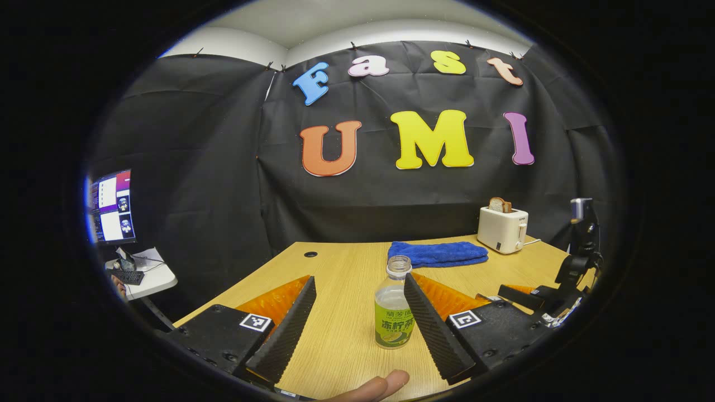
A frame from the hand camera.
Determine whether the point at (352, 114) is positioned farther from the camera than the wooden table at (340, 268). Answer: Yes
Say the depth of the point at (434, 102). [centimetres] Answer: 61.3 centimetres
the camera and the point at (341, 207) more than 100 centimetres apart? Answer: No
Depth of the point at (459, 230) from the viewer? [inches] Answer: 26.0 inches
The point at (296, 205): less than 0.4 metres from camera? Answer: No
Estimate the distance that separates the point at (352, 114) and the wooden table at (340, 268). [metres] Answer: 0.712 metres
